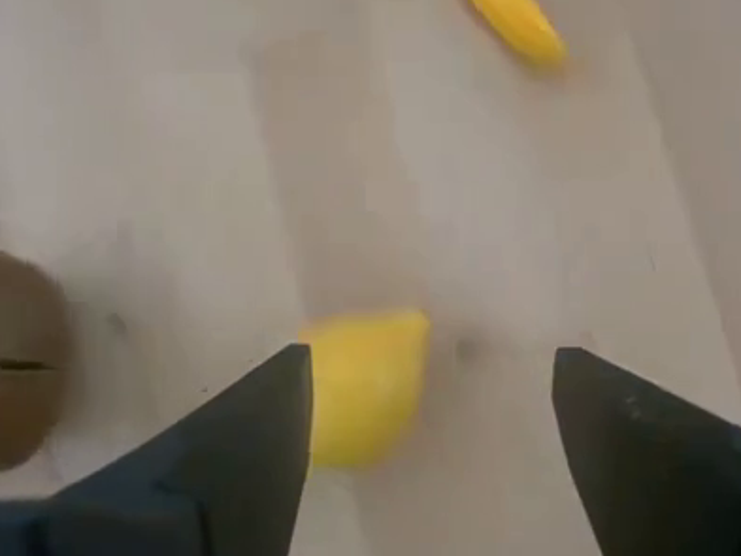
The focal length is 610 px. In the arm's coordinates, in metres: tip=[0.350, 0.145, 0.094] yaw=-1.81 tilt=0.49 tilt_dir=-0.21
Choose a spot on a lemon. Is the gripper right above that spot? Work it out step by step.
Lemon: at (361, 383)
Spot straight below the gripper: (426, 369)
Gap right in the image: about -0.019 m
Gap up in the image: about -0.004 m
Image right, in the arm's axes = (cos(yaw), sin(yaw)) = (cos(-1.81), sin(-1.81)) = (-0.237, -0.972)
Image up, in the arm's axes = (-sin(yaw), cos(yaw)) = (0.972, -0.237)
Move = gap right * image right + gap up * image up = -0.019 * (-0.237, -0.972) + (-0.004) * (0.972, -0.237) = (0.001, 0.019) m
Target = tip + move = (0.350, 0.145) + (0.001, 0.019) = (0.351, 0.164) m
Distance to move = sqrt(0.001^2 + 0.019^2) = 0.019 m
Lined up (within 0.02 m)? 0.019 < 0.02, so yes
